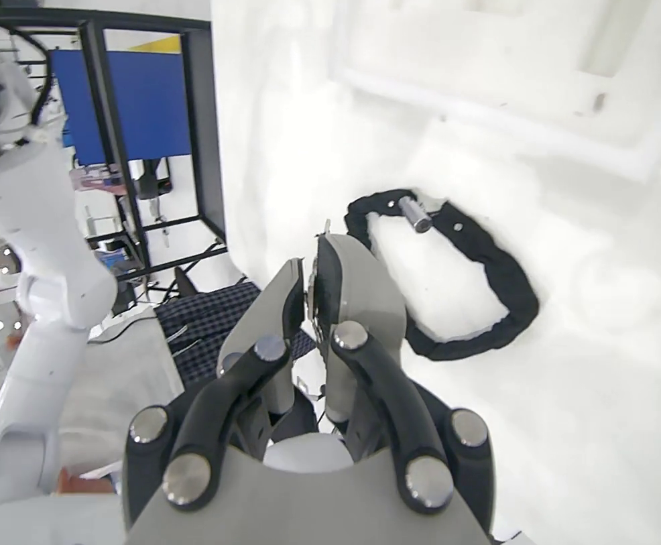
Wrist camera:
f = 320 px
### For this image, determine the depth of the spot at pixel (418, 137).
13.3 in

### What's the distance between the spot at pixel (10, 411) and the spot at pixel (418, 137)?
26.3 in

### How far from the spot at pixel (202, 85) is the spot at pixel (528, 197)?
46.5 in

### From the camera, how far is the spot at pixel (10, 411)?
17.0 in

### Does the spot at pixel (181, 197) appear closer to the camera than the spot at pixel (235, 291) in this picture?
nope

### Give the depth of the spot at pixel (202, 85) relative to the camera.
42.5 in

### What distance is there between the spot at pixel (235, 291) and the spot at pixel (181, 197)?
82.4 in

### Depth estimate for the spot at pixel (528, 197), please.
10.9 in

